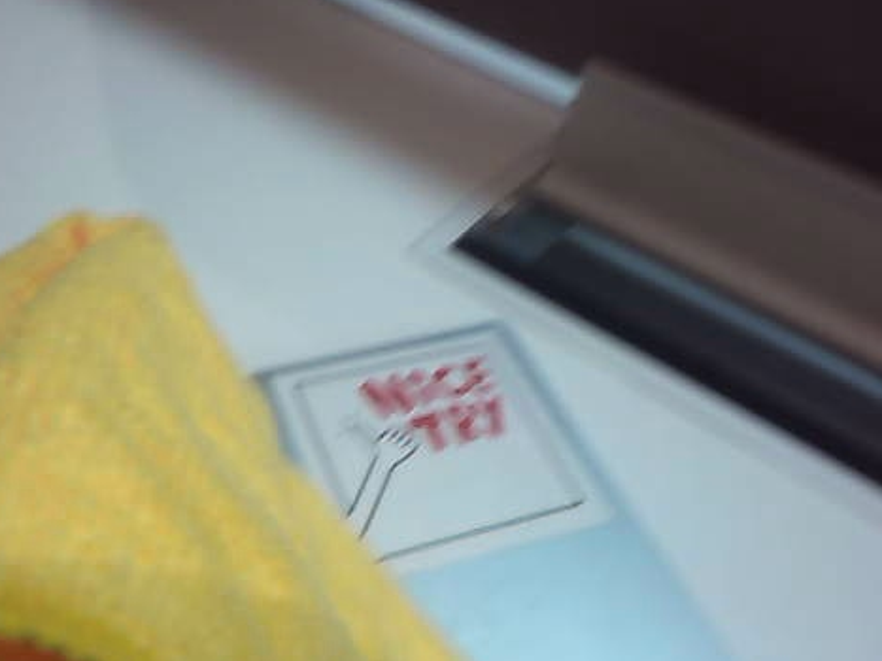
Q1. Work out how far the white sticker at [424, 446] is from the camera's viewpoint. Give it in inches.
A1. 11.4 in

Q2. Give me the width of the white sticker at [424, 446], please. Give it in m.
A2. 0.088 m

